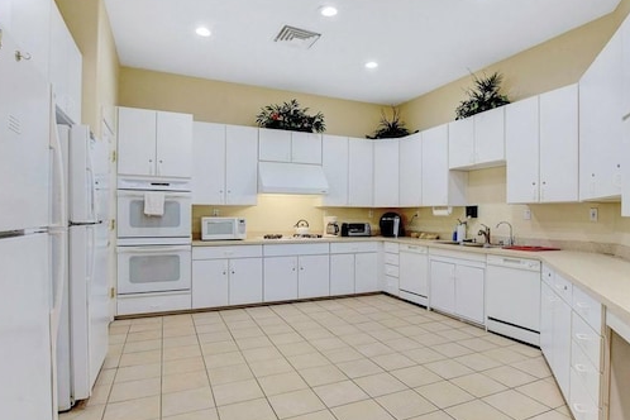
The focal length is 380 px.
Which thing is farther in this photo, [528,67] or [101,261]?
[528,67]

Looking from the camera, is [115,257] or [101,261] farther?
[115,257]

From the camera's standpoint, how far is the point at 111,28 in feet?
12.8

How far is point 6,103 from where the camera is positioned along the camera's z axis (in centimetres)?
112

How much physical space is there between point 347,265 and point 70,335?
11.3 ft

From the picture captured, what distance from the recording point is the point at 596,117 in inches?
102

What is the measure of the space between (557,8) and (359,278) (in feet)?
12.5

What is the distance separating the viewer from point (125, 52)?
4.48 metres

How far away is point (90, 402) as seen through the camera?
8.23ft

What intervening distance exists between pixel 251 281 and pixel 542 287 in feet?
10.7

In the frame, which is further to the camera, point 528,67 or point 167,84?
point 167,84

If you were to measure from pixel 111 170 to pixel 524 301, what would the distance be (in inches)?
171

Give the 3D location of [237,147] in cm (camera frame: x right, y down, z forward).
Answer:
(-99, -82, 504)

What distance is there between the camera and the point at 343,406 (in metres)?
2.33

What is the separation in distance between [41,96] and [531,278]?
3.50 metres

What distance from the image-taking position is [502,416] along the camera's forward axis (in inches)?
84.2

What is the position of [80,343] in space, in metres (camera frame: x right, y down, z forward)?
(-1.41, 0.81, 2.42)

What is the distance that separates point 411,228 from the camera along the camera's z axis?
5.82 meters

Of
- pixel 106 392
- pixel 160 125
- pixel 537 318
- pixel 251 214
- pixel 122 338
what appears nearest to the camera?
pixel 106 392

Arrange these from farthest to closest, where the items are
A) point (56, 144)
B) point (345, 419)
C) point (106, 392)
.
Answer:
point (106, 392) > point (345, 419) > point (56, 144)

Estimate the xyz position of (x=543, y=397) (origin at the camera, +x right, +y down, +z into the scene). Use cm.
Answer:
(149, 122, 233)

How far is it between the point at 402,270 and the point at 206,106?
346 centimetres

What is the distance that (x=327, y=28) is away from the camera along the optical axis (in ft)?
12.1
